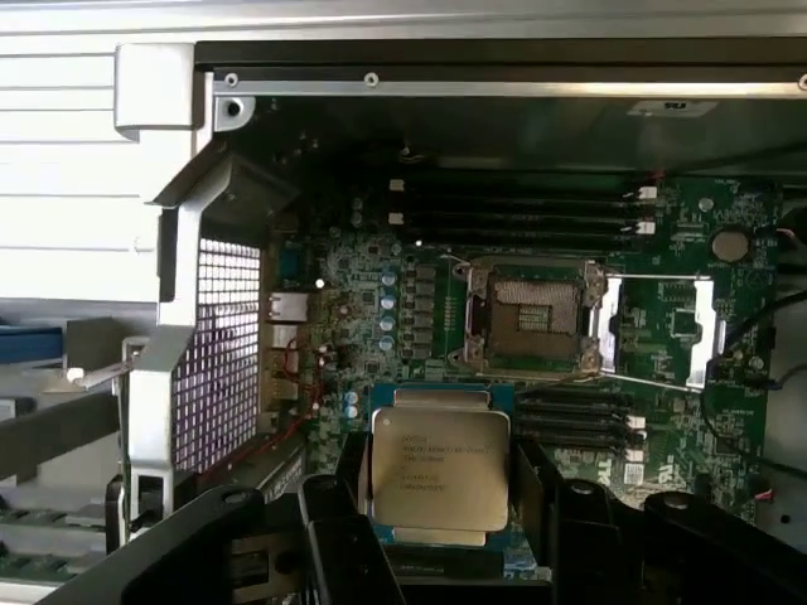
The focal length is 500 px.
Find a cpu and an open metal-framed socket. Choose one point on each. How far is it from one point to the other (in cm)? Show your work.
Cpu: pixel (440, 470), depth ≈ 13.4 cm
Open metal-framed socket: pixel (536, 316), depth ≈ 31.2 cm
Offset in the image plane ≈ 8.3 cm
Depth offset = 31.2 - 13.4 = 17.8 cm
Straight-line distance = √(offset in the image plane² + depth offset²) = √(8.3² + 17.8²) = 19.6 cm
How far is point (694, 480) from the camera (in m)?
0.309
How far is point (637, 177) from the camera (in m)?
0.299
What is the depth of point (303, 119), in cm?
21.9
